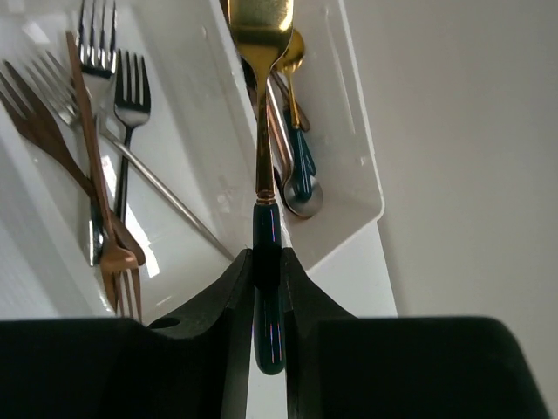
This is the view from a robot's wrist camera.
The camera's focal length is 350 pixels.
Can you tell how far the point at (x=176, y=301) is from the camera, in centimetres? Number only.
31.1
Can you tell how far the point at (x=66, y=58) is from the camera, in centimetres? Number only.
23.8
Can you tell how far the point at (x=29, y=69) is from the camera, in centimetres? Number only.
23.3
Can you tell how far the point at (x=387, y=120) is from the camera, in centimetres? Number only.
44.5
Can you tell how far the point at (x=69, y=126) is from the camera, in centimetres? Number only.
24.8
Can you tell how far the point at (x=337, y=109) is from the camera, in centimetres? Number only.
35.2
